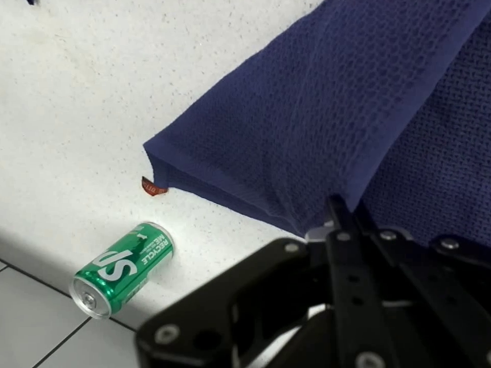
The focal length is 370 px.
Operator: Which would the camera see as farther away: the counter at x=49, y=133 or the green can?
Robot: The counter.
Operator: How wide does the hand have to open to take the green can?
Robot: It measures about 55mm.
